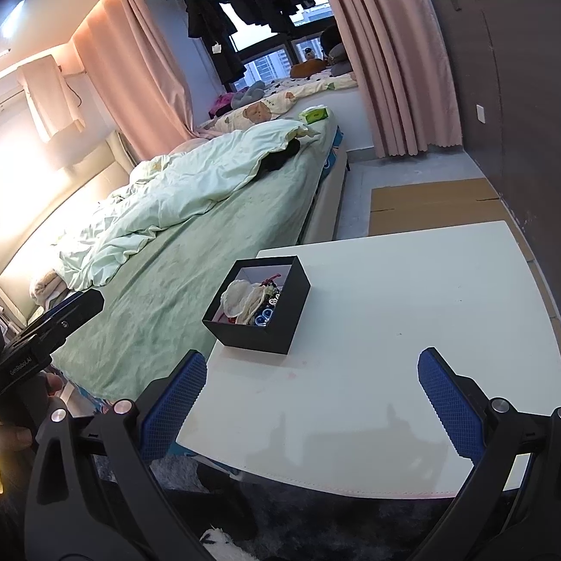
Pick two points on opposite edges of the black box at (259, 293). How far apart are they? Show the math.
Physical size ≈ 13.2 cm
Edges: (241, 347), (272, 257)
Apparent size = √((272 − 241)² + (347 − 257)²) = 95 px
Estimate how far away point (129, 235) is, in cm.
84.8
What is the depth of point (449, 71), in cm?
107.1
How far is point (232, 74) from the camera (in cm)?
171.1
